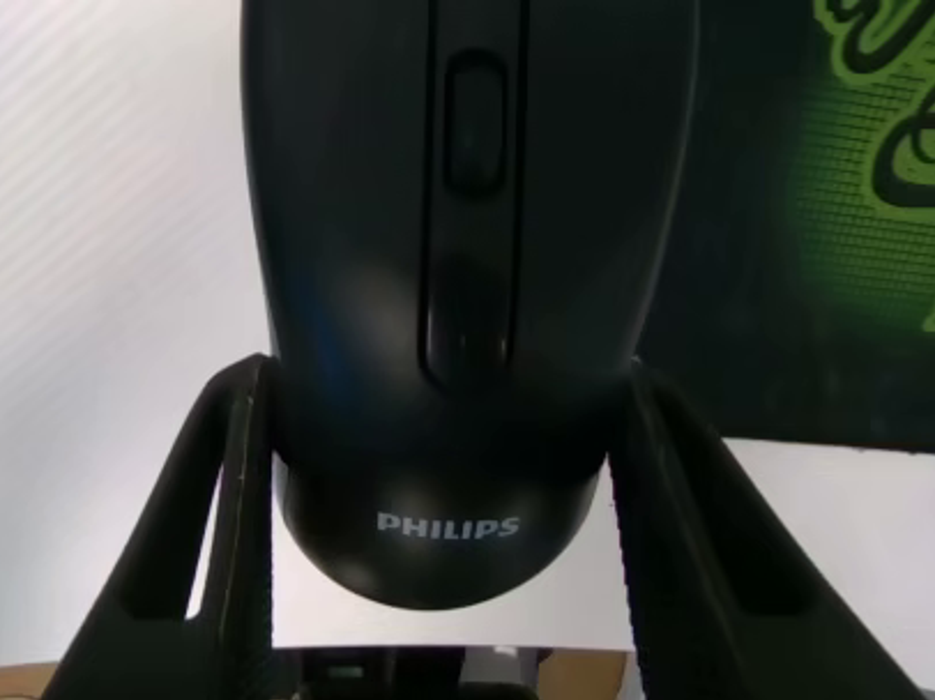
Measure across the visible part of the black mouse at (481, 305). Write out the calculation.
Actual span ≈ 5.1 cm
Endpoints: (268, 305), (645, 305)
Span in pixels = 645 - 268 = 377 px
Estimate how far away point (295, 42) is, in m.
0.087
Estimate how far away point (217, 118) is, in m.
0.237
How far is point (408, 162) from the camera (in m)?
0.089
